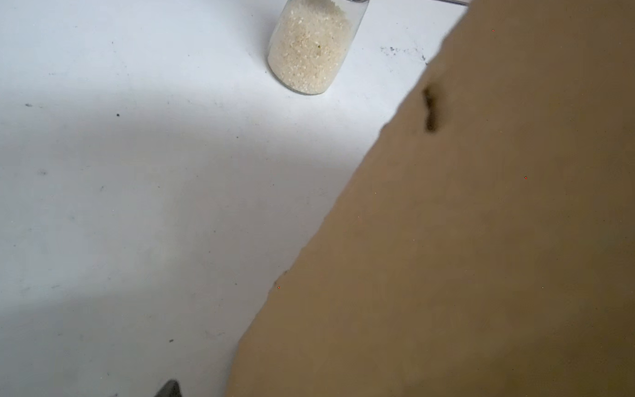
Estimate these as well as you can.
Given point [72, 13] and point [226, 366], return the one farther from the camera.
Point [72, 13]
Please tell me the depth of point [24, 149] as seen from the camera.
14.7 cm
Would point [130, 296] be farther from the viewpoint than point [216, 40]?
No
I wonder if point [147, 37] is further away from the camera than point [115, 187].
Yes
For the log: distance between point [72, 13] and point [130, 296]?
19.4 cm
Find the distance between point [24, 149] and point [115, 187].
4.8 cm
